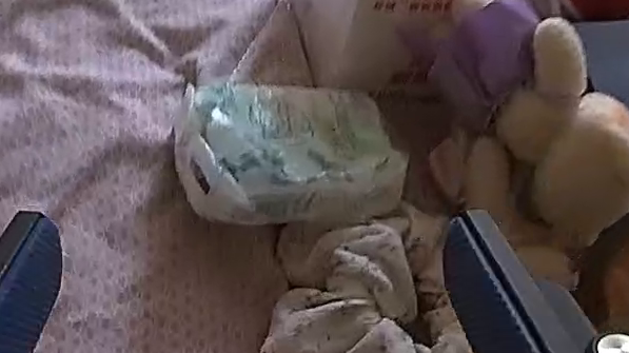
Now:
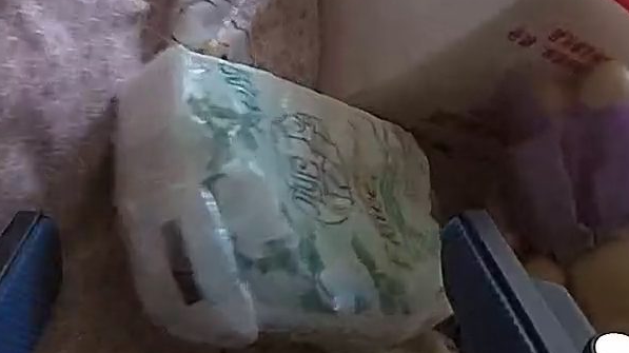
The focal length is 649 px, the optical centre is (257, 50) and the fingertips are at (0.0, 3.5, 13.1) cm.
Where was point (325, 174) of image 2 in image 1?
[290, 124]
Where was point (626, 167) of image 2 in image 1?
[489, 51]
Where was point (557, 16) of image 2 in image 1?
out of view
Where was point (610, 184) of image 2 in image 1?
[489, 66]
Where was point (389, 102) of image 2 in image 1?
[352, 80]
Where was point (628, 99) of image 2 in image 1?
[471, 9]
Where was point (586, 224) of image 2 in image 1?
[487, 99]
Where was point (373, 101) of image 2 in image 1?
[340, 82]
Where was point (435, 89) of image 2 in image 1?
[375, 60]
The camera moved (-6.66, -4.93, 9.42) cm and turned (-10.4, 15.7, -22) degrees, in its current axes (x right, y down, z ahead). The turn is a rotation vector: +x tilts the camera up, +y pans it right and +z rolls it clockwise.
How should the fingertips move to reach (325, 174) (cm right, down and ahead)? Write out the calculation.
Match in image 1: (290, 124)
Lens distortion: small
Corrected for the turn = (290, 124) rotated by (10.4, -15.7, 22) degrees = (106, -19)
Parallax in x = 106 - 325 = -219 px
Pixels from centre = 106 - 257 = -151 px
Depth = (focal length · move right - pixels from centre · move ahead) / parallax = (649 · (-6.66) - (-151) · 9.42) / (-219) = (-4322.34 - (-1422.42)) / (-219) = -2899.92 / (-219) = 13.2 cm
Right of the camera = (x - centre x) · depth / focal length = (325 - 257) · 13.2 / 649 = 1.4 cm
Down from the camera = (y - centre y) · depth / focal length = (174 - 50) · 13.2 / 649 = 2.5 cm
From the fingertips = (right, down, depth) - fingertips = (1.4, 2.5, 13.2) - (0.0, 3.5, 13.1) = (1.4, -1.0, 0.1) cm
Would the fingertips close on that exact spot? yes
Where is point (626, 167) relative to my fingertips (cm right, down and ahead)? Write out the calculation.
Match in image 1: (489, 51)
Lens distortion: too large to triangulate
Depth by eye ≈ 13.7 cm
Right of the camera ≈ 8.9 cm
Down from the camera ≈ 2.8 cm
From the fingertips = (right, down, depth) - fingertips = (8.9, 2.8, 13.7) - (0.0, 3.5, 13.1) = (8.9, -0.7, 0.6) cm
Would the fingertips close on that exact spot? no
